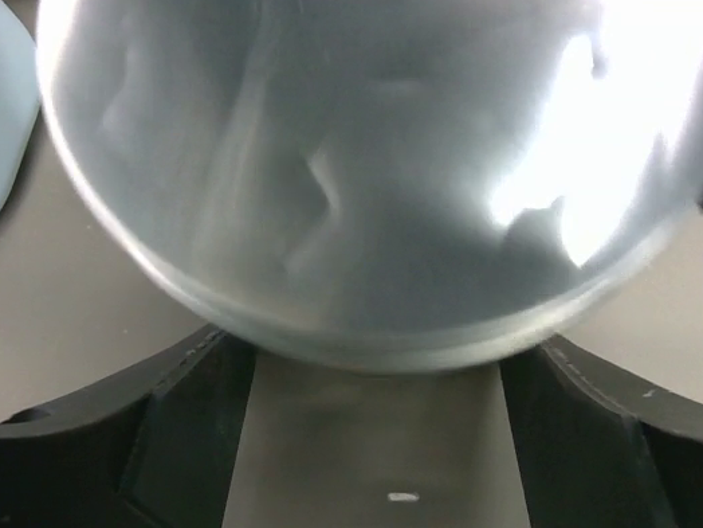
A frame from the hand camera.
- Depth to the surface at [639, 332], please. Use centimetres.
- Maybe 15.0 centimetres.
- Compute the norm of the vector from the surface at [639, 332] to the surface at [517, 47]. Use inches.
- My estimate is 4.7 inches.
